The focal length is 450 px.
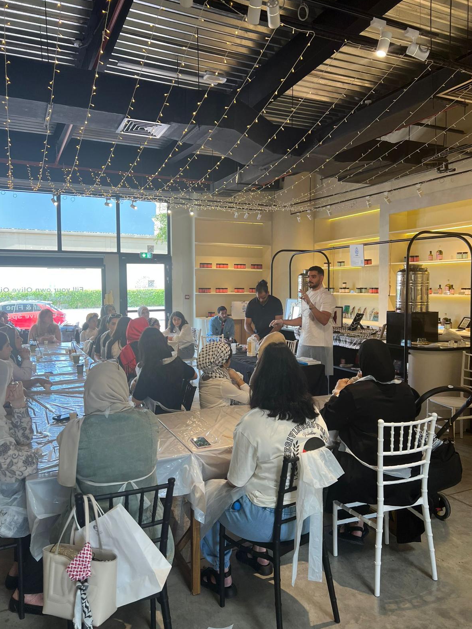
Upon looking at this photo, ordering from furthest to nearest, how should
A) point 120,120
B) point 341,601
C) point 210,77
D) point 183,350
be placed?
point 183,350 > point 120,120 > point 210,77 > point 341,601

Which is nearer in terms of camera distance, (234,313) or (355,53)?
(355,53)

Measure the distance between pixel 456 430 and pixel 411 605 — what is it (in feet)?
10.2

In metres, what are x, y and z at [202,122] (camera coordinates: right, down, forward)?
(-0.36, -2.05, 4.84)

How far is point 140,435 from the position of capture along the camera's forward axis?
2.03 metres

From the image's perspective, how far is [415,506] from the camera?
2667 mm

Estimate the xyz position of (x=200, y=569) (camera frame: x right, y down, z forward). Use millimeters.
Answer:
(-199, 1431, 2549)

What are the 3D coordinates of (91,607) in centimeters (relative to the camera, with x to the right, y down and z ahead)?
(-53, 107, 166)

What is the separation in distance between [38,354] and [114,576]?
4.22m

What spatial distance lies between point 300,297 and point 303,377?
328 centimetres

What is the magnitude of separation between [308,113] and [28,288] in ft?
21.1

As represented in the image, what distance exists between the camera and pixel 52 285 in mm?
9445

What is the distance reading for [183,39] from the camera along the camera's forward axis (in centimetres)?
410

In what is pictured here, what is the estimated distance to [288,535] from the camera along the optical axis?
7.13ft

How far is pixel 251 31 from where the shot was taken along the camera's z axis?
13.2 feet

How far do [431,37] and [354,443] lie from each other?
3.82 meters

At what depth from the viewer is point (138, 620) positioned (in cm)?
223

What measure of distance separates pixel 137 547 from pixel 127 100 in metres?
4.17

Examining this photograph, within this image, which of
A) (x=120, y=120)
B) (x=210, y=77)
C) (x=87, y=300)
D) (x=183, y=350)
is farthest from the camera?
(x=87, y=300)

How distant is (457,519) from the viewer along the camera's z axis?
3.18 metres

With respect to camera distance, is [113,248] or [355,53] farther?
[113,248]

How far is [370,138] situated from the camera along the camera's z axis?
5.48 m

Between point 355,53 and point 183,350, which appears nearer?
point 355,53
